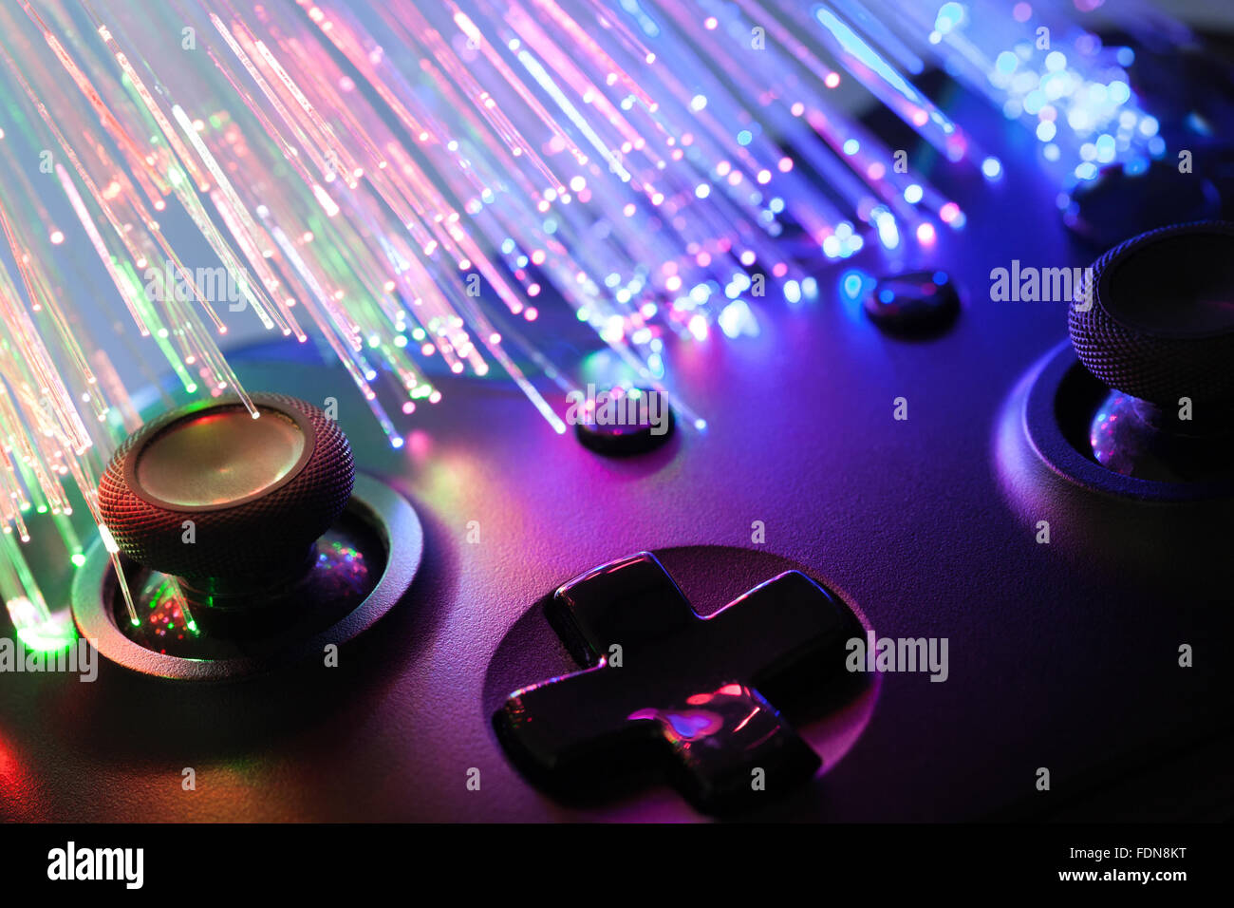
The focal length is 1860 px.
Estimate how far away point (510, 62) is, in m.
0.152
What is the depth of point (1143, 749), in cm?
10.8
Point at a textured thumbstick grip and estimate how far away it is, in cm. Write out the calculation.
Location: (227, 488)
Edges: (103, 516), (353, 461)
Size in pixels = sqrt((353 - 103)^2 + (516 - 461)^2) = 256 px
Actual size ≈ 1.6 cm
Distance from the camera = focal length * actual size / size in pixels = 1860 * 1.6 / 256 = 11.6 cm
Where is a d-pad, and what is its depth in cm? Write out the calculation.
Location: (677, 686)
Edges: (494, 718), (842, 656)
Size in pixels = sqrt((842 - 494)^2 + (718 - 656)^2) = 353 px
Actual size ≈ 2.2 cm
Distance from the camera = focal length * actual size / size in pixels = 1860 * 2.2 / 353 = 11.6 cm
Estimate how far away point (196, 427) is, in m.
0.122
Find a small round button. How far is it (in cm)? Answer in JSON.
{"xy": [625, 422], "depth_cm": 13.2}
